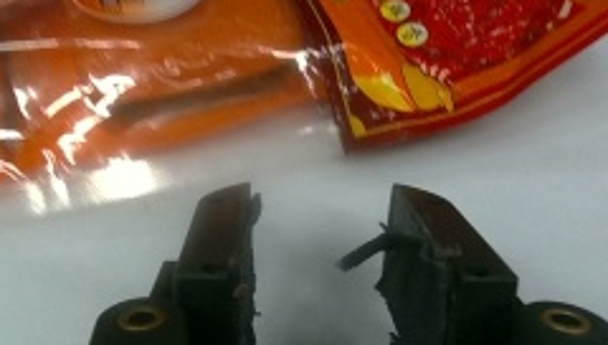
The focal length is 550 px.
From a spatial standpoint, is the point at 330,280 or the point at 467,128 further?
the point at 467,128

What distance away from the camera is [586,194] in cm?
15.3

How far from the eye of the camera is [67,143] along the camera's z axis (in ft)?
0.44

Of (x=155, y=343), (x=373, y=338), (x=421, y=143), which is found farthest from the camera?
(x=421, y=143)

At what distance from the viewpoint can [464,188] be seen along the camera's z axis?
151 mm

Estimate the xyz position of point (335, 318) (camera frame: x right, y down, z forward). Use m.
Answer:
(0.007, 0.034, 0.126)

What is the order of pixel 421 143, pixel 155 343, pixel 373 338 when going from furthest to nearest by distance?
pixel 421 143, pixel 373 338, pixel 155 343

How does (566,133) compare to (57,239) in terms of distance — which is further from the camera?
(566,133)

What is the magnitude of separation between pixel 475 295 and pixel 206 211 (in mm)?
43

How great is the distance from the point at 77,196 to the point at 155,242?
2.4cm

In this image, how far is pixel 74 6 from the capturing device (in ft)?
0.48

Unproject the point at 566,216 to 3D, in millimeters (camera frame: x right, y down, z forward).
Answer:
(68, 12, 148)

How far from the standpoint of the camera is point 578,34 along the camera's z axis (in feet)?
0.47

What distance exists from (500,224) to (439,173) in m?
0.02

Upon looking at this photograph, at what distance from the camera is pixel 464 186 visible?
0.15 m

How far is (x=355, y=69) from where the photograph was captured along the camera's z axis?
14.7cm

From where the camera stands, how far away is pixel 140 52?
0.14 metres

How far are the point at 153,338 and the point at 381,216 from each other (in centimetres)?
8.8

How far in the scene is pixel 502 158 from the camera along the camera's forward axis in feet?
0.52

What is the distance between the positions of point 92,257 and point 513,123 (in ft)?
0.40

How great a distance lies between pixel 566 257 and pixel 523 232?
12 millimetres

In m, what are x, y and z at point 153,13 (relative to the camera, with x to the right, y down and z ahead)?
(-0.040, -0.042, 0.146)
